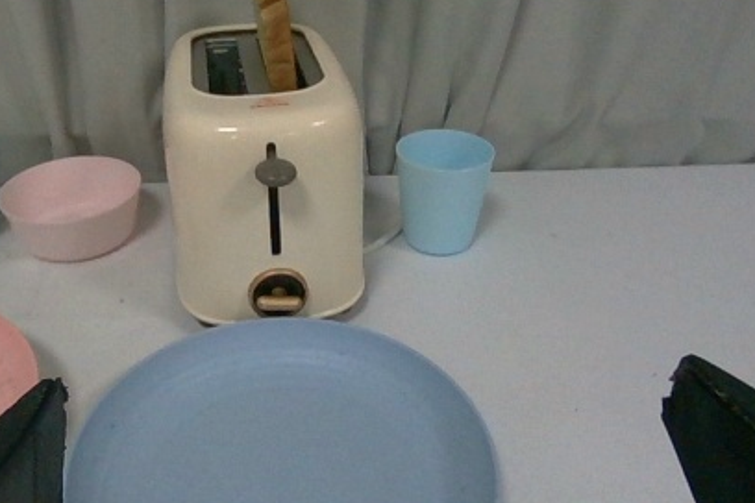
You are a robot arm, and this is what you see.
If a caption for this image read 'the cream toaster is on the right, the blue cup is on the left', would the caption contain an error?
Answer: Yes.
If a tape measure were stretched from the blue cup to the cream toaster, which way would it unroll in the image, right or left?
Answer: Left.
